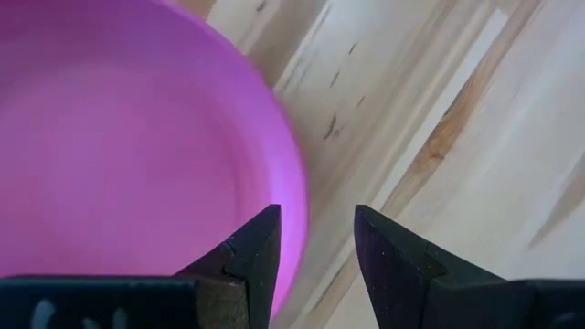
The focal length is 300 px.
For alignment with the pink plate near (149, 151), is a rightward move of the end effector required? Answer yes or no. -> No
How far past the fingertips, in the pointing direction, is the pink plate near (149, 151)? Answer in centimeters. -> ~4.3 cm
